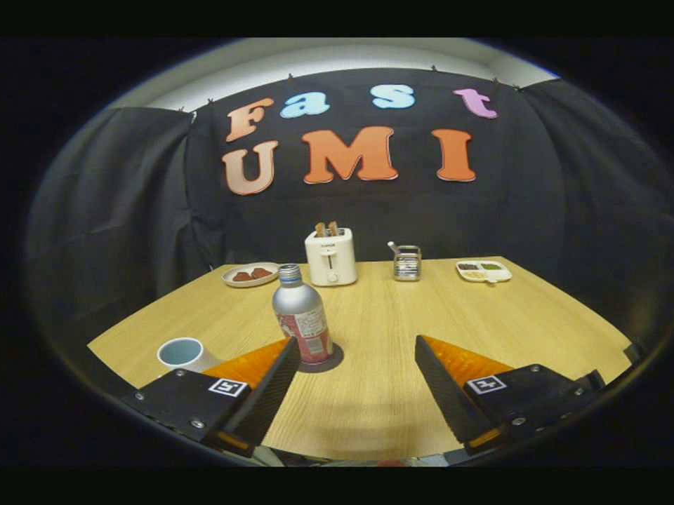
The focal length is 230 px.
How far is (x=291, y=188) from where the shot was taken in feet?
3.122

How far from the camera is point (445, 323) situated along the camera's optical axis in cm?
43.3

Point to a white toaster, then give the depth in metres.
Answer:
[330, 257], 0.677 metres

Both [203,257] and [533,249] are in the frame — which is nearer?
[533,249]

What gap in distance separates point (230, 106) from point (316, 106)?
0.531 meters

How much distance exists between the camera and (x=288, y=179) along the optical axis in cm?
94.3

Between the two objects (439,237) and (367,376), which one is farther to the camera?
(439,237)

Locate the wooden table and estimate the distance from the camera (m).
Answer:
[386,393], 0.256 m

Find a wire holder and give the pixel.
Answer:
[407, 263]

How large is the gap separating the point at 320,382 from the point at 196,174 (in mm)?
1198

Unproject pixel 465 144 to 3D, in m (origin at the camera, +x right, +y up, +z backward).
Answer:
(0.534, 0.533, -0.739)

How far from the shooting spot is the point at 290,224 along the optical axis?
0.997 meters

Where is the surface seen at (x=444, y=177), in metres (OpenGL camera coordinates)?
(0.434, 0.360, -0.805)

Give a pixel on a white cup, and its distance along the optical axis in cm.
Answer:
[183, 353], 25.0 cm

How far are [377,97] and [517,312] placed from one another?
3.454ft

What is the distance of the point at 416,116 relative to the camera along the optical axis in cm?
74.3

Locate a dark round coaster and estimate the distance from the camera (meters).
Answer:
(330, 361), 0.350 meters

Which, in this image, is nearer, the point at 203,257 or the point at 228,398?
the point at 228,398

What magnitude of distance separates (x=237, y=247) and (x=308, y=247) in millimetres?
598

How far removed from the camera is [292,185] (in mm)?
946

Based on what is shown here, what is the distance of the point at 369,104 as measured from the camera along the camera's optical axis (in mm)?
768

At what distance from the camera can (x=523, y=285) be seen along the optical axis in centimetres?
52.6

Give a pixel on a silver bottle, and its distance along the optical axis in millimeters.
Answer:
[300,315], 302 millimeters
